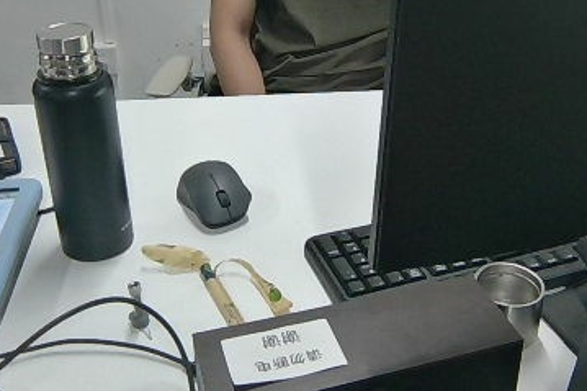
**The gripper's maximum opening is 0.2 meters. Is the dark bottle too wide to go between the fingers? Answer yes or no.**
no

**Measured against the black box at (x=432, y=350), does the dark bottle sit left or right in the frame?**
left

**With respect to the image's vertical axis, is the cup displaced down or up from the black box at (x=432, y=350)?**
up

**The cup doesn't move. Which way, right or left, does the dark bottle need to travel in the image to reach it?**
right

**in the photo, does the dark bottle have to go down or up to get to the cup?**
down

